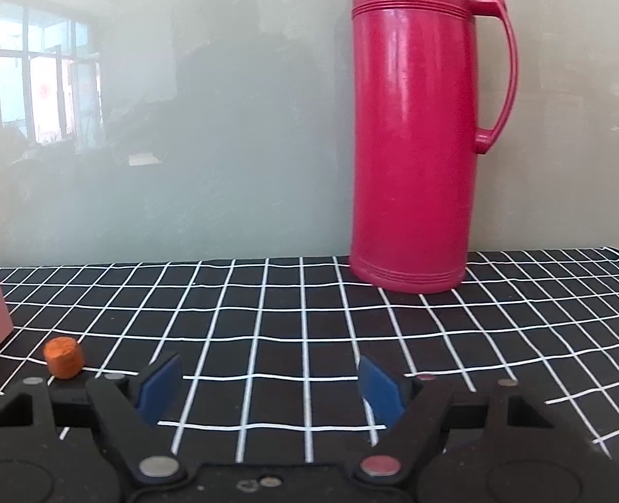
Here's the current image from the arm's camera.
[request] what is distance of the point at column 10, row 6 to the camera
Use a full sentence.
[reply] The z-distance from the camera to the point at column 10, row 6 is 32 cm.
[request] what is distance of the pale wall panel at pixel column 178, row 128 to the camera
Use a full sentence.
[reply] The z-distance from the camera to the pale wall panel at pixel column 178, row 128 is 41 cm.
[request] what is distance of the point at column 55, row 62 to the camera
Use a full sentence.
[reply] The z-distance from the camera to the point at column 55, row 62 is 36 cm.
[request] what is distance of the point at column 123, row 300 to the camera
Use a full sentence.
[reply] The z-distance from the camera to the point at column 123, row 300 is 34 cm.
